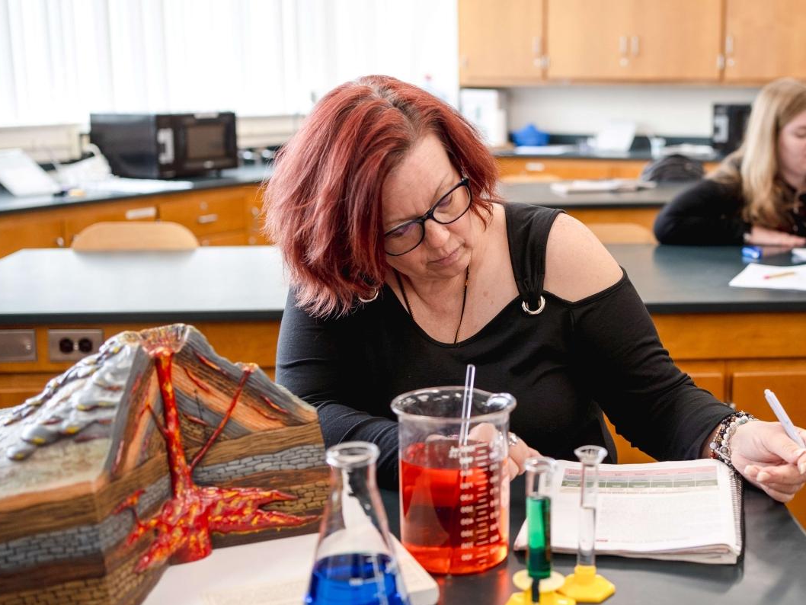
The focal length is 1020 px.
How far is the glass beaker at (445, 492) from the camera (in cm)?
100.4
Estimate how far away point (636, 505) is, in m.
1.140
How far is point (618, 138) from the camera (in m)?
6.641
